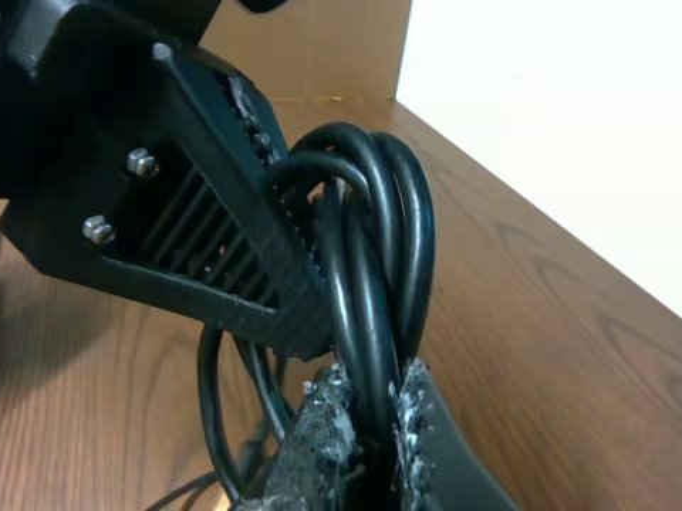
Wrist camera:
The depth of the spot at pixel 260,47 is eighty-eight centimetres.
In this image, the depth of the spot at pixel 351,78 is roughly ninety-nine centimetres.
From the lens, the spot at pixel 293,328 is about twelve centimetres away.
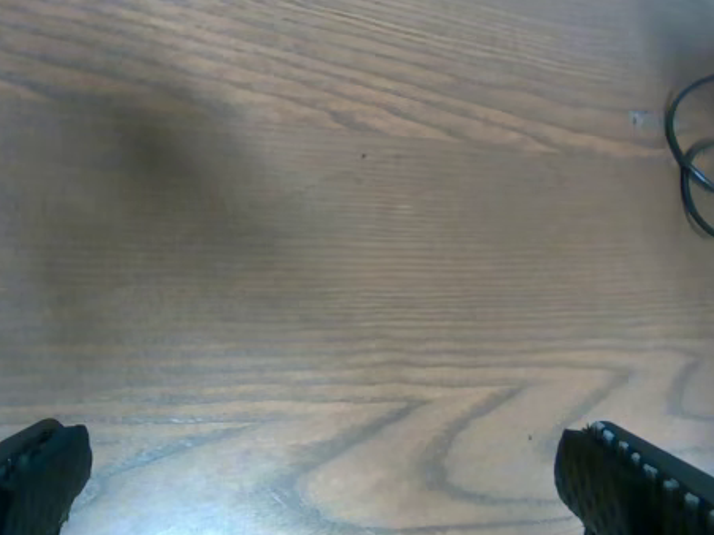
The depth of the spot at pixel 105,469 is twenty-four centimetres.
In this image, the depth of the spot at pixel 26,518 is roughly eight centimetres.
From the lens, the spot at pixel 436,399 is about thirty-three centimetres away.
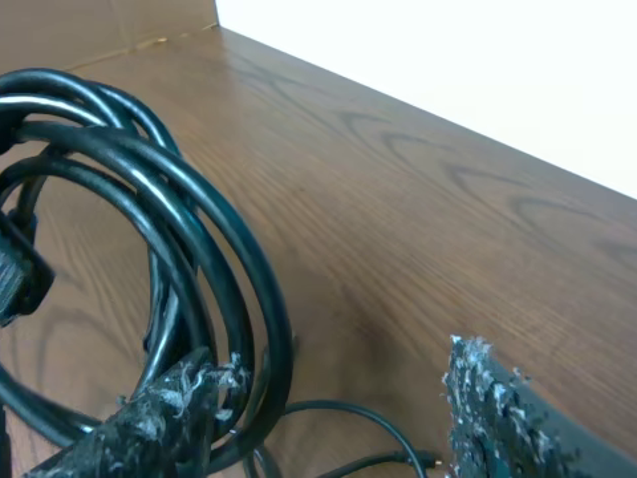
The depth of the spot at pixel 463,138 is sixty centimetres.
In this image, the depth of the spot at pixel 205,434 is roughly nine centimetres.
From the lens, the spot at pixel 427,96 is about sixty-five centimetres away.
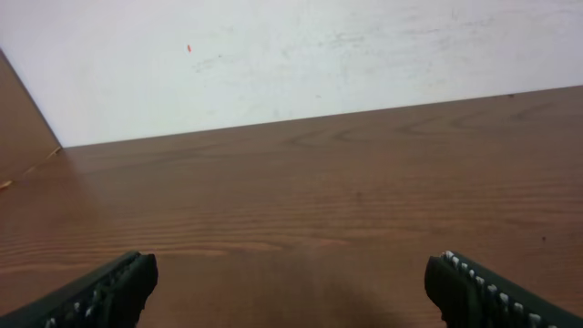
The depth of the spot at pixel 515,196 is thirty-four centimetres.
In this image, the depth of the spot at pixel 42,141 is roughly sixty centimetres.
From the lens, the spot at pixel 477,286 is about seven centimetres away.
